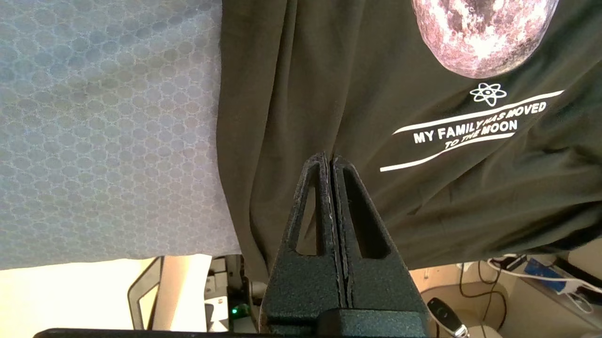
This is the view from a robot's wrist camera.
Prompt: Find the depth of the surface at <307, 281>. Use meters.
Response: 0.077 meters

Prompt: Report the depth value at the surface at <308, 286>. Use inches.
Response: 3.0 inches

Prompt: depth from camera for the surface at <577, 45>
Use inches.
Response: 9.0 inches

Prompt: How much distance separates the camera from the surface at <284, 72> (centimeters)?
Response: 15.6 centimeters

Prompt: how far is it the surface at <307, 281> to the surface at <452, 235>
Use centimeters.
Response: 22.9 centimeters

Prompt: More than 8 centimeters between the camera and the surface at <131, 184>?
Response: yes

